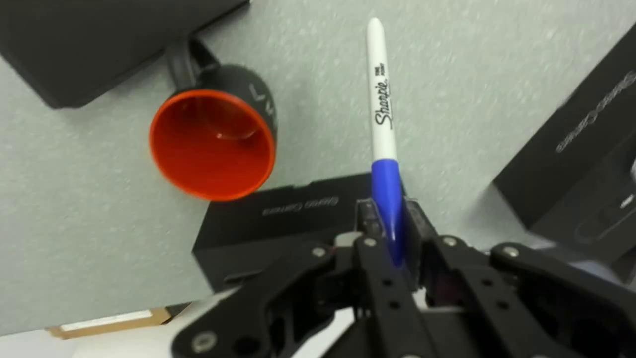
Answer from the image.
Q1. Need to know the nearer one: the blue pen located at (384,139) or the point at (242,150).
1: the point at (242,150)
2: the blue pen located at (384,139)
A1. 2

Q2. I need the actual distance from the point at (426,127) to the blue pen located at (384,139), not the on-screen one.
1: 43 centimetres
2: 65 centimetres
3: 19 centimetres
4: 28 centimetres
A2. 3

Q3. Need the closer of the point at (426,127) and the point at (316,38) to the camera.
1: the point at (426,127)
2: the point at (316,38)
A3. 2

